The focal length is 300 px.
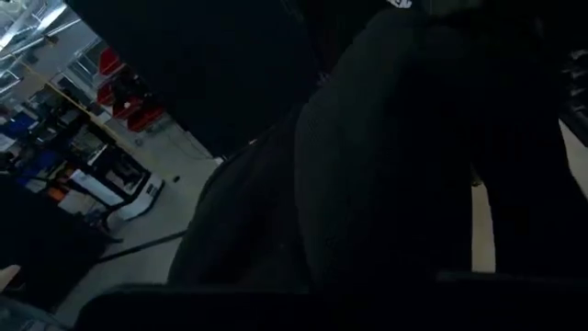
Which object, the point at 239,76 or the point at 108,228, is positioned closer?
the point at 239,76

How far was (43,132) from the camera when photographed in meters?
2.99

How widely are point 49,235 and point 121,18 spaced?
9.616 ft

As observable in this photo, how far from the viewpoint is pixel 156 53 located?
135.9 centimetres

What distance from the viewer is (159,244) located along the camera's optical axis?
290.2 centimetres

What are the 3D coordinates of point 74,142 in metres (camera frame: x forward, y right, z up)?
(3.226, -2.426, 0.280)

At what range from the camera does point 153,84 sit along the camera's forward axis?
4.815 ft

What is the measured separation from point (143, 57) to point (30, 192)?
8.943 feet

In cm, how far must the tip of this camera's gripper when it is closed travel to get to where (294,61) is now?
133.1

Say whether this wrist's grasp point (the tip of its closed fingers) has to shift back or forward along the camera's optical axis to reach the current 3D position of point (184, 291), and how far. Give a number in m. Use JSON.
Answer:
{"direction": "back", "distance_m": 0.075}

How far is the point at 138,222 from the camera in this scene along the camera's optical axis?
3.48m

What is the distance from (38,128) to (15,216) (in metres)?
0.90

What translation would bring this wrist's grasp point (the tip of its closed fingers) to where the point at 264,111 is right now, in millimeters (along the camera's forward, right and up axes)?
(1398, -173, 307)

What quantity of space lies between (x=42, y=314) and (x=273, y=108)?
100.08 inches

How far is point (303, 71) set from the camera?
1.37m

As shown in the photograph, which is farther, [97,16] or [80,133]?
[80,133]

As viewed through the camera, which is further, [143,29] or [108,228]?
[108,228]

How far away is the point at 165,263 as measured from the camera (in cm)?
261.1

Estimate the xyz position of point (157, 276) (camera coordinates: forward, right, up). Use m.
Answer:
(2.545, -1.194, -0.927)

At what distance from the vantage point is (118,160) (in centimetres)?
354.2

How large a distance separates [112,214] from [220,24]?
3402 millimetres

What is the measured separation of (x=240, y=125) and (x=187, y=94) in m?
0.30

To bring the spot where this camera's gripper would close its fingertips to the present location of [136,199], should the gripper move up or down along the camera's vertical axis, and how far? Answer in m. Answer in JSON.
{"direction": "down", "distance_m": 0.343}

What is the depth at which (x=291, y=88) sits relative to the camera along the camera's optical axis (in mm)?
1426

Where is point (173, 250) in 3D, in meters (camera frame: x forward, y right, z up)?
(2.693, -1.119, -0.745)
